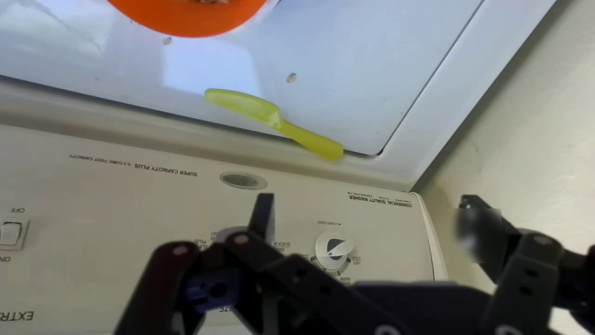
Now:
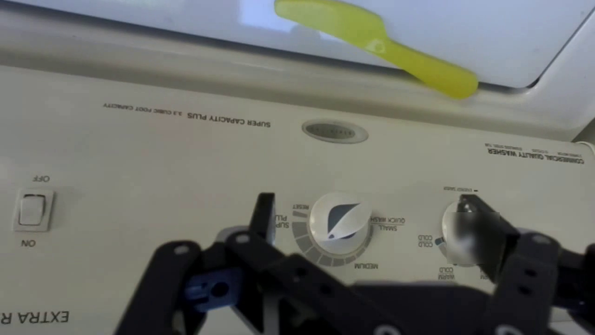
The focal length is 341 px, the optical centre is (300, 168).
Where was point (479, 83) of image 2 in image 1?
[344, 150]
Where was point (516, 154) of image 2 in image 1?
[367, 200]
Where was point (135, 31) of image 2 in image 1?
[96, 102]
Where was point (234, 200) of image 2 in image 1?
[167, 228]
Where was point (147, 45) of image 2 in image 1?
[105, 112]
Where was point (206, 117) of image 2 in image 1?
[149, 167]
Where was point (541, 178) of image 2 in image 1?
[383, 216]
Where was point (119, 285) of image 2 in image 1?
[76, 291]
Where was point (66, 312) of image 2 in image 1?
[31, 312]
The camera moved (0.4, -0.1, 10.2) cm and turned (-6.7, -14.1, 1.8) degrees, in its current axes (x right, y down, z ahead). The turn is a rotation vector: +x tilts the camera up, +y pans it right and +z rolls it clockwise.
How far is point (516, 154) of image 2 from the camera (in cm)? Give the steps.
Same point in image 1: (367, 200)
Lens distortion: small
Corrected for the turn = (367, 200) rotated by (6.7, 14.1, -1.8) degrees = (461, 157)
Disparity in x = 461 - 516 = -55 px
Pixels from centre = 461 - 300 = 161 px
Depth = (focal length * move right - pixels from centre * move ahead) / disparity = (341 * 0.4 - 161 * 10.2) / (-55) = (136.4 - 1642.2) / (-55) = -1505.8 / (-55) = 27.4 cm
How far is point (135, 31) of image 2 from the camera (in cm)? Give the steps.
Same point in image 1: (96, 102)
Lens distortion: small
Corrected for the turn = (96, 102) rotated by (6.7, 14.1, -1.8) degrees = (191, 74)
Disparity in x = 191 - 135 = 56 px
Pixels from centre = 191 - 300 = -109 px
Depth = (focal length * move right - pixels from centre * move ahead) / disparity = (341 * 0.4 - (-109) * 10.2) / 56 = (136.4 - (-1111.8)) / 56 = 1248.2 / 56 = 22.3 cm
